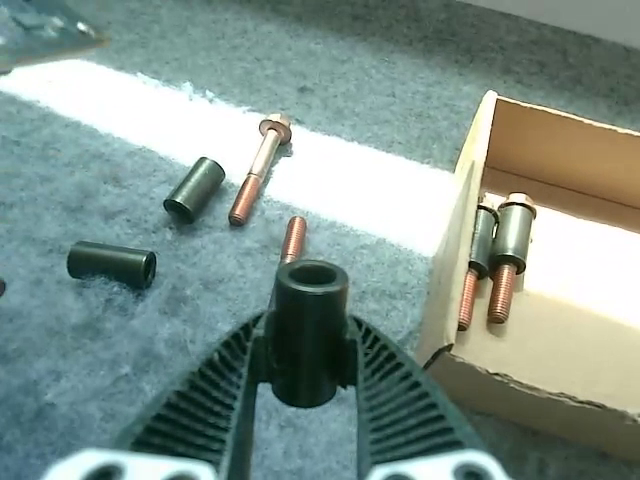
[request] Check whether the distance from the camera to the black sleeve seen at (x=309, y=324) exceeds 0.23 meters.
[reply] no
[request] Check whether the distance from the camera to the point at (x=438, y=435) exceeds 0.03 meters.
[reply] yes
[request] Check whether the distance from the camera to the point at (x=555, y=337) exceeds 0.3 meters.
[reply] no
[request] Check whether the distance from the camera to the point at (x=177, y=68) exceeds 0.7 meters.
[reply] no
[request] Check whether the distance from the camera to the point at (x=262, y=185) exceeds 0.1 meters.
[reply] yes
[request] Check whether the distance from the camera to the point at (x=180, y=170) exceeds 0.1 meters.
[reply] yes
